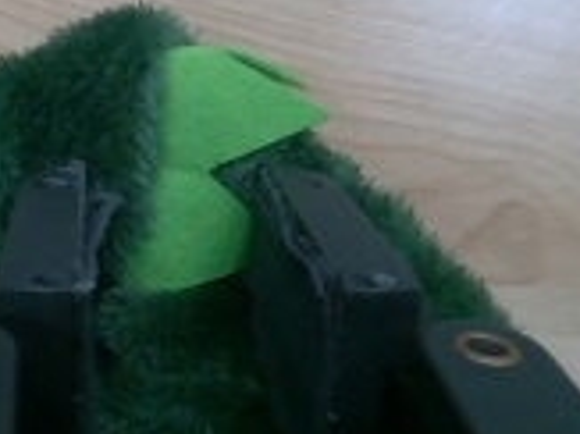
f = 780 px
Input: Compute the norm of the vector from the point at (x=542, y=5) to the point at (x=563, y=112). Give it in cm. Roughly is fine. Answer in a sentence.
Output: My estimate is 2 cm.
Input: What is the depth value of the point at (x=563, y=112)? Give it in cm. Roughly is fine. Tell me briefly.
Output: 14 cm, roughly.
Input: Can you tell how far the point at (x=553, y=26) is from the camera? Give it in cm. Roughly is fine. Tell me briefly.
Output: Depth: 14 cm.
